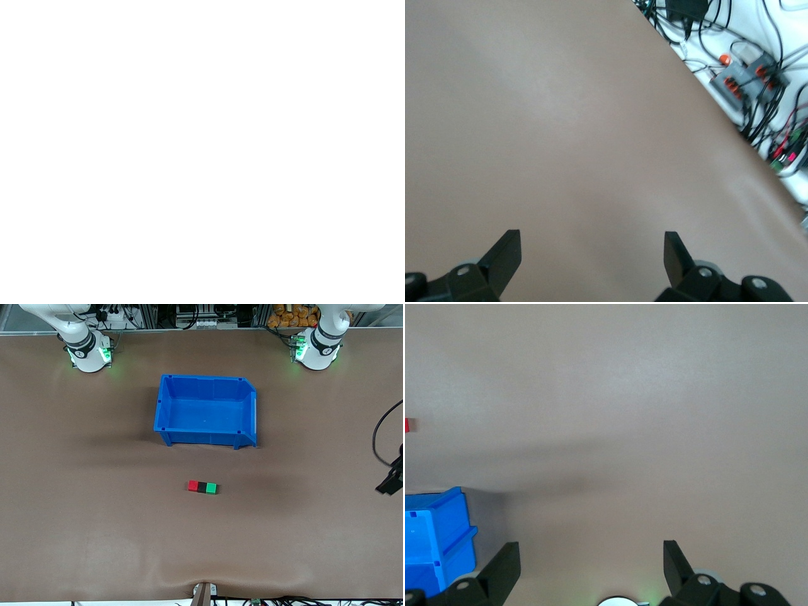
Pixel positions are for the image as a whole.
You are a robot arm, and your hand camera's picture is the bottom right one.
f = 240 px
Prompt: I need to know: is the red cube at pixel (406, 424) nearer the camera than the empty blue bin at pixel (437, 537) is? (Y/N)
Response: N.

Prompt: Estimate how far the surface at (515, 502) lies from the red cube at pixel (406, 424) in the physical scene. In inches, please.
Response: roughly 13.1 in

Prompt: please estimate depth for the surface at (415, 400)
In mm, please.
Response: 603 mm from the camera.

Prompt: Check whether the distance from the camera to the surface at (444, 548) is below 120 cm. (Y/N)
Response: Y.

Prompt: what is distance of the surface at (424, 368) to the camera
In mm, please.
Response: Roughly 587 mm.

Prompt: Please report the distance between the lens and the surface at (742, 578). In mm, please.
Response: I'd estimate 685 mm.

